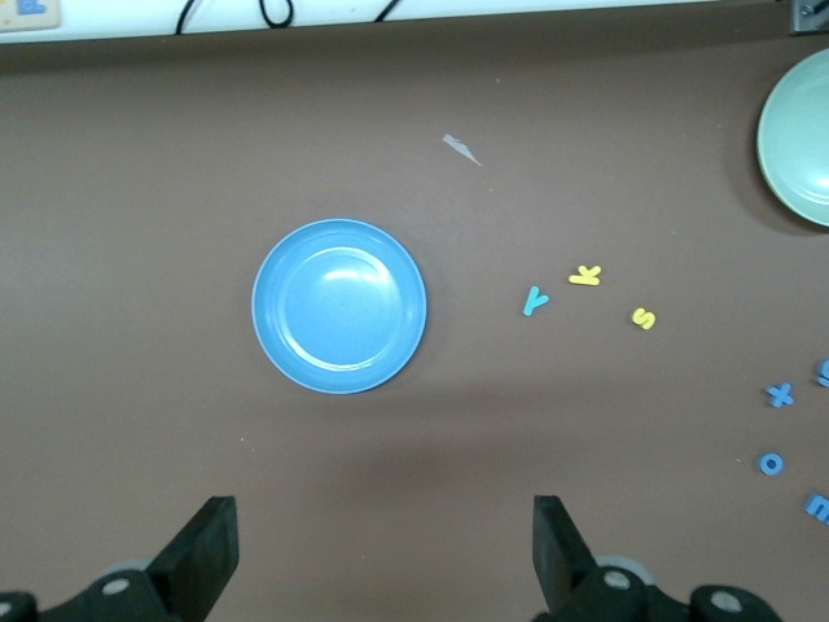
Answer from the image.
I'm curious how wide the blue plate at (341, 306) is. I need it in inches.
7.9 inches

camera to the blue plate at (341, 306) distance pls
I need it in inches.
23.0 inches

